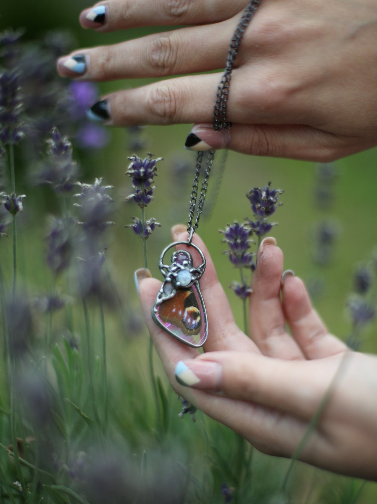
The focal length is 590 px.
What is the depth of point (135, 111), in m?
0.297
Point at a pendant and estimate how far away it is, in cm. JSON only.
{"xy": [182, 298], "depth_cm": 26.3}
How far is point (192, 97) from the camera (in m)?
0.283
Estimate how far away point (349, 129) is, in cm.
28.1
